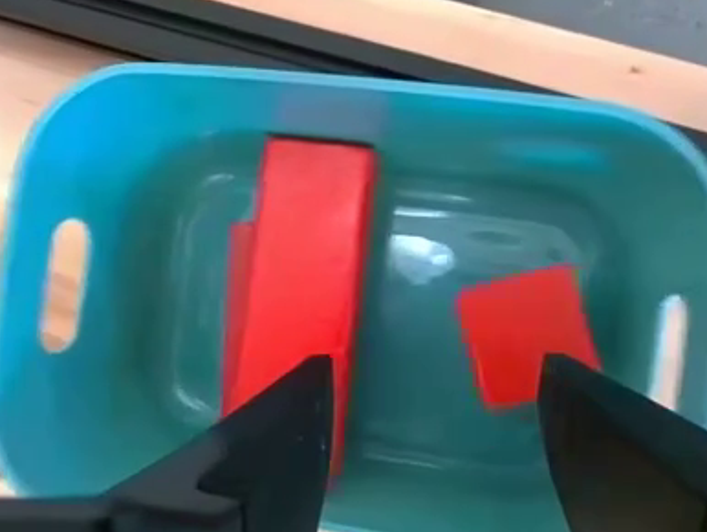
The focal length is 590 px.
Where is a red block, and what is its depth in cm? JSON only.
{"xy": [522, 312], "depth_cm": 15.2}
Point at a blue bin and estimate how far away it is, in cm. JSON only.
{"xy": [533, 182], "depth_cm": 16.2}
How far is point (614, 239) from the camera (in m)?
0.164
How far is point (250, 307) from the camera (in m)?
0.159
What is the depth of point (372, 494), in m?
0.159
